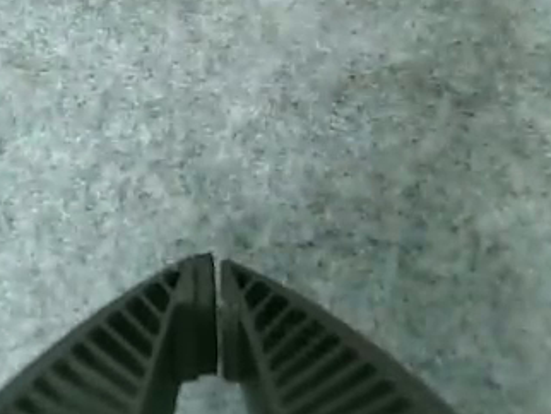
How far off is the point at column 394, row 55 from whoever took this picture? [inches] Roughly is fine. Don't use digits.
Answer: seven inches
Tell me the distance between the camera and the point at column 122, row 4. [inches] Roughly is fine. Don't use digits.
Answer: seven inches
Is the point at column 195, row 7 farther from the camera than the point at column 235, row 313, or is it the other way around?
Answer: the point at column 195, row 7
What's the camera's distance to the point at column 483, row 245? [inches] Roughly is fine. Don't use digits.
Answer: six inches
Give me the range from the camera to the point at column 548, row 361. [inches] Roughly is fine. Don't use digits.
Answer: six inches
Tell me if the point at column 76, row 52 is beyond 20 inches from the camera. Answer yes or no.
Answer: no
